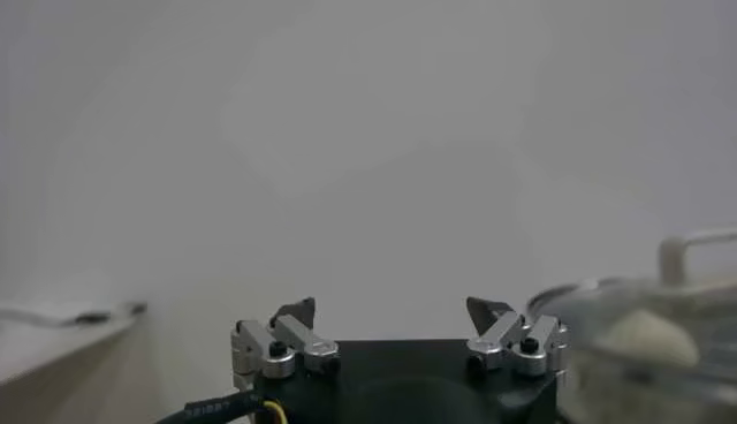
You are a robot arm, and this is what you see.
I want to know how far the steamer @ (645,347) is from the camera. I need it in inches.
13.9 inches
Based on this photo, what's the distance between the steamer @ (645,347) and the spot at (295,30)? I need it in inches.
24.7 inches
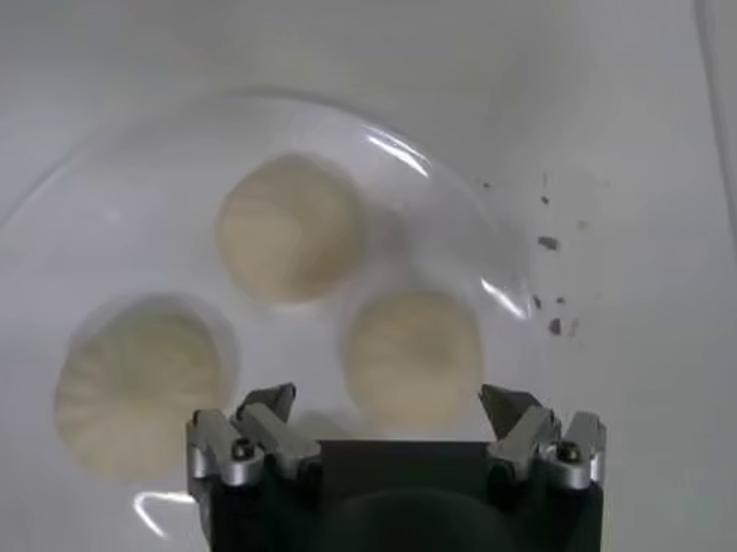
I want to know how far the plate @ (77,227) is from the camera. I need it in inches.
10.5 inches
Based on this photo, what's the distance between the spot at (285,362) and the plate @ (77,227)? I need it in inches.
5.4 inches
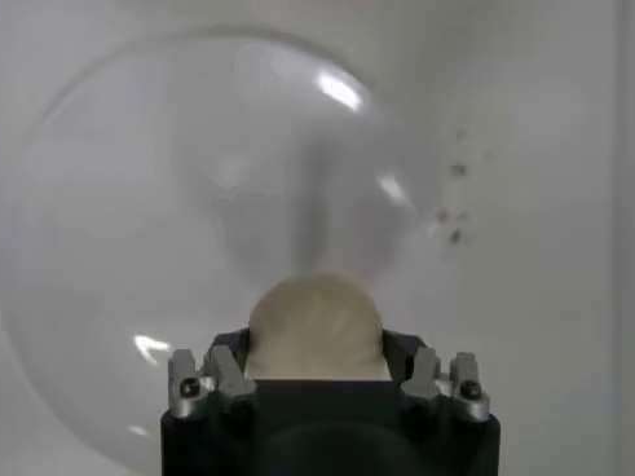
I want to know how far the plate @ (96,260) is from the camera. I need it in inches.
11.7 inches
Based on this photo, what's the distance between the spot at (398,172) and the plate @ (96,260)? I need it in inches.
9.4 inches
